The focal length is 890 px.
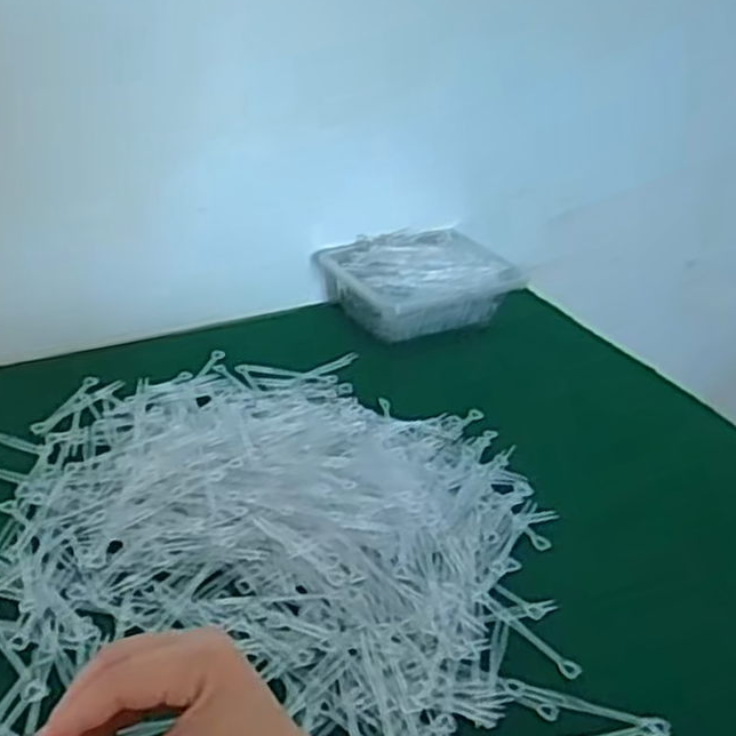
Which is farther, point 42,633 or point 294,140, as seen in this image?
point 294,140

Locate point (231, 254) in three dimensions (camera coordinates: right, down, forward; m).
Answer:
(-0.139, -0.115, 0.899)

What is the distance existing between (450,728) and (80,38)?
706 mm

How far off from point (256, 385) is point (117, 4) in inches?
16.07

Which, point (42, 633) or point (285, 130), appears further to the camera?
point (285, 130)

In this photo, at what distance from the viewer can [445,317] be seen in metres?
0.82

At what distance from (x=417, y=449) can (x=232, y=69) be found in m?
0.44

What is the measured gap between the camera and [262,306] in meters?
0.90

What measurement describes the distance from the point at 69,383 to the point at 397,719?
15.57 inches

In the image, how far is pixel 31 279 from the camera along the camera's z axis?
34.49 inches

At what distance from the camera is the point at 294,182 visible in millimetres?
894

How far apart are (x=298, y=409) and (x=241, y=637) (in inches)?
8.47

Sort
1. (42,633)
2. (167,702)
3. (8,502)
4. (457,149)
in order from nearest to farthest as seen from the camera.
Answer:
(167,702) < (42,633) < (8,502) < (457,149)

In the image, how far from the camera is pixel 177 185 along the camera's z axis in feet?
2.92

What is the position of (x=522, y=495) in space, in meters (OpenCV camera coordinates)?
(0.114, 0.094, 0.661)

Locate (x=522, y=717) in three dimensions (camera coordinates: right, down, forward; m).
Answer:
(0.087, 0.196, 0.505)

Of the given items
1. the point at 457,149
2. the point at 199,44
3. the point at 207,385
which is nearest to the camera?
the point at 207,385

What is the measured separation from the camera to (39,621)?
0.51 m

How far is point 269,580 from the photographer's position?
0.56 metres

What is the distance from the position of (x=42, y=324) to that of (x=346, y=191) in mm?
332

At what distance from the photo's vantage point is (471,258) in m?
0.86

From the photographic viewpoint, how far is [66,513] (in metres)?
0.59

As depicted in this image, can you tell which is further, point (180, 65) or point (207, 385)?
point (180, 65)
